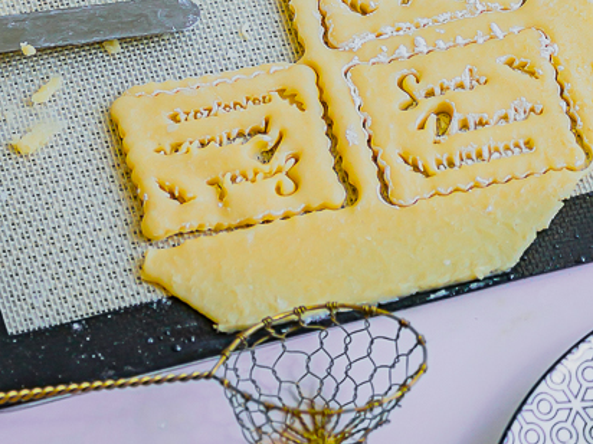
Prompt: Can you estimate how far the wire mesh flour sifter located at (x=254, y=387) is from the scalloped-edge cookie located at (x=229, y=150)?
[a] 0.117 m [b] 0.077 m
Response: b

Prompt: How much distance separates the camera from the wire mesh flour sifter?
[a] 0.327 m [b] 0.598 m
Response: b

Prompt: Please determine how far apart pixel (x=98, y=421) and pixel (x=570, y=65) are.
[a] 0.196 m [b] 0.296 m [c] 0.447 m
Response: a

